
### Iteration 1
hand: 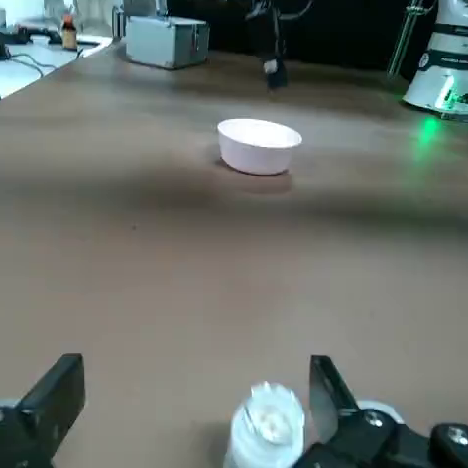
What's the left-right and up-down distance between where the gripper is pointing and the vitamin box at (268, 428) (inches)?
1.1 inches right, 1.4 inches down.

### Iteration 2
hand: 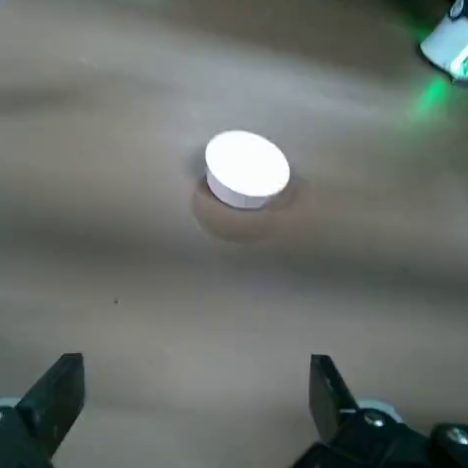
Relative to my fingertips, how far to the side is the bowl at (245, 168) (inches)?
1.4 inches right.

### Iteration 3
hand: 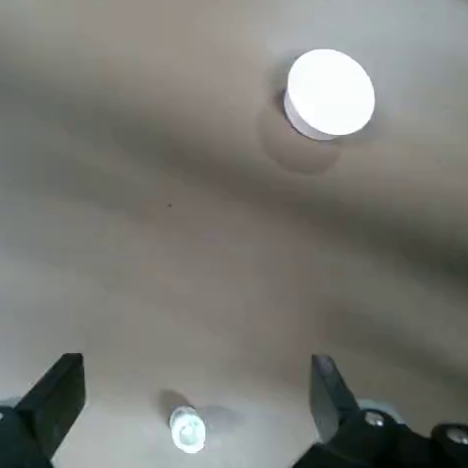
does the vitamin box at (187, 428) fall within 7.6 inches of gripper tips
No.
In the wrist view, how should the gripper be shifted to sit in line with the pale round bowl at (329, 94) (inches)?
5.5 inches right, 7.3 inches up.
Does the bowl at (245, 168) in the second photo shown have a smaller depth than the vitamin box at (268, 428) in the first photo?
No.
